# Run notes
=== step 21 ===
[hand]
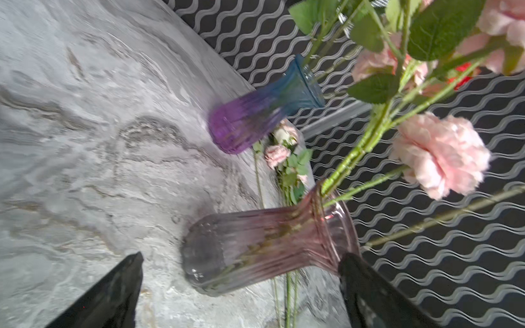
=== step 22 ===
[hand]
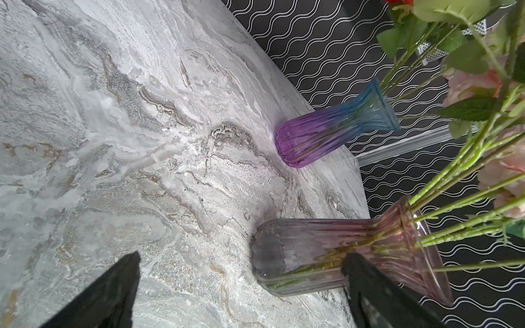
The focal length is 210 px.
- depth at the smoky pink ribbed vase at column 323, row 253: 278 millimetres.
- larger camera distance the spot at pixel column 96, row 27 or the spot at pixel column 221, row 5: The spot at pixel column 221, row 5.
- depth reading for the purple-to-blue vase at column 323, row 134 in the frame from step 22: 447 millimetres.
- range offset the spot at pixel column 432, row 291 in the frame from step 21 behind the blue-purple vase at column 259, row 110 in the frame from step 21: 233 millimetres.
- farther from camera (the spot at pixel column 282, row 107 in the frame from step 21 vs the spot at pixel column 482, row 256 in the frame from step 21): The spot at pixel column 482, row 256 in the frame from step 21.
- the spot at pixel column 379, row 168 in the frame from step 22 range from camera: 981 millimetres.
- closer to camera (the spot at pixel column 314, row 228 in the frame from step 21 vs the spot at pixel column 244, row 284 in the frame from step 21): The spot at pixel column 314, row 228 in the frame from step 21.
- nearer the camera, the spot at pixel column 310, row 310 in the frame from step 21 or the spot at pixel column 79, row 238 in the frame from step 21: The spot at pixel column 79, row 238 in the frame from step 21.
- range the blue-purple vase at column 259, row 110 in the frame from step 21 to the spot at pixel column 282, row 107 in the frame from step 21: 44 millimetres.
